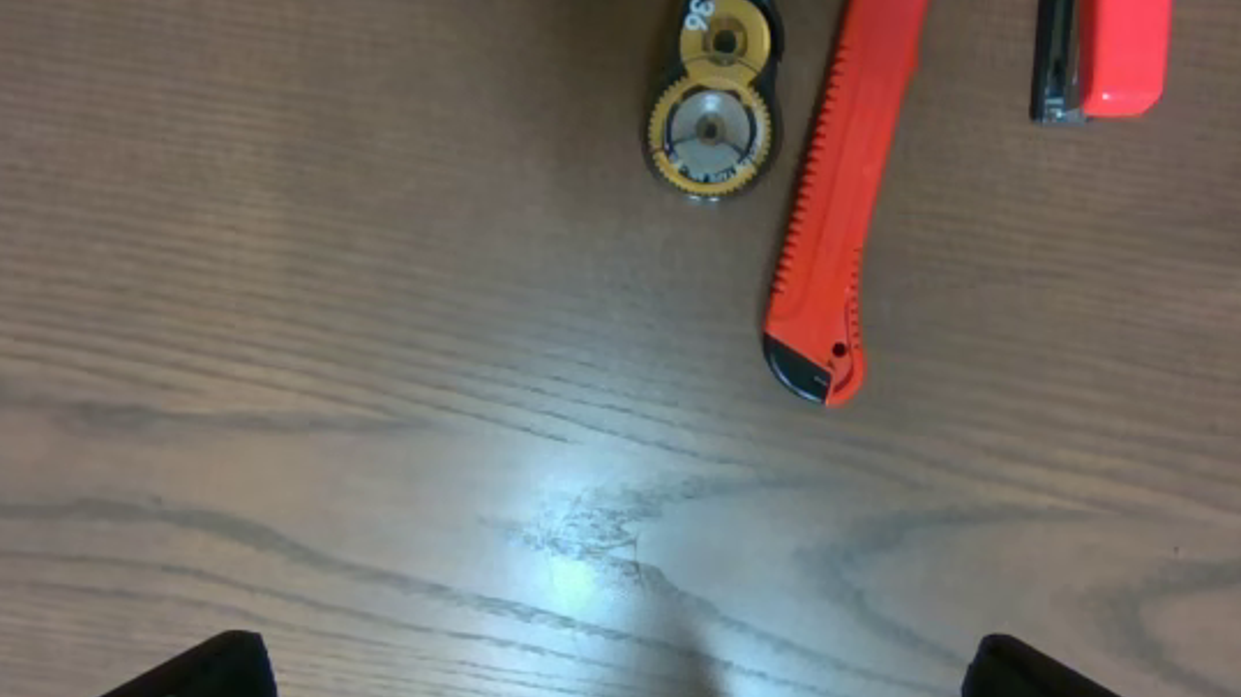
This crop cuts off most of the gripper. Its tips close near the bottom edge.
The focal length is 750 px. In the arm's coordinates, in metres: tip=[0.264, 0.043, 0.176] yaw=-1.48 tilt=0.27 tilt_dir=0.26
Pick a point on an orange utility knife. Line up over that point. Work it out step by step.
Orange utility knife: at (813, 326)
Spot straight below the gripper: (629, 405)
Gap right in the picture: about 0.062 m
Gap up in the picture: about 0.031 m
Picture right, in the arm's axes = (cos(yaw), sin(yaw)) = (cos(-1.48), sin(-1.48)) = (0.091, -0.996)
Picture up, in the arm's axes = (-sin(yaw), cos(yaw)) = (0.996, 0.091)
Move = gap right * picture right + gap up * picture up = 0.062 * (0.091, -0.996) + 0.031 * (0.996, 0.091) = (0.037, -0.059) m
Target = tip + move = (0.264, 0.043) + (0.037, -0.059) = (0.301, -0.016) m
Length of the move = sqrt(0.037^2 + (-0.059)^2) = 0.070 m
Lined up before the move (within 0.02 m)? 0.070 >= 0.02, so no
